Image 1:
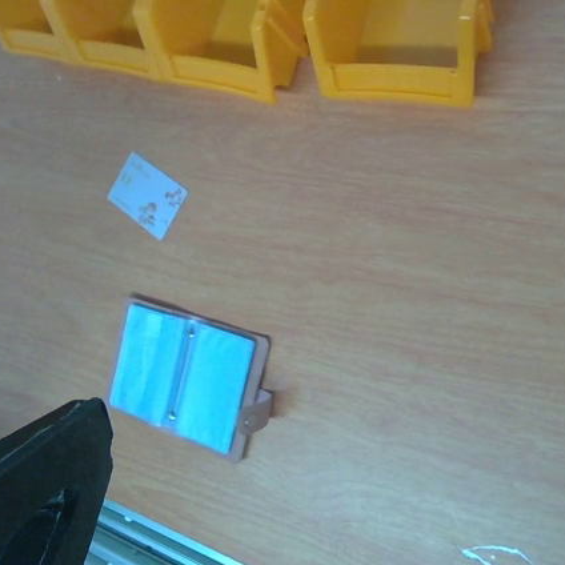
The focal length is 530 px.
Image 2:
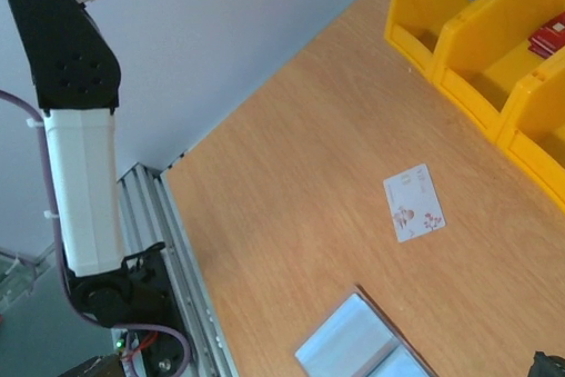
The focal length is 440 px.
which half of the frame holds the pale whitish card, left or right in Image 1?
left

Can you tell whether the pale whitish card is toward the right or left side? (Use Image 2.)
right

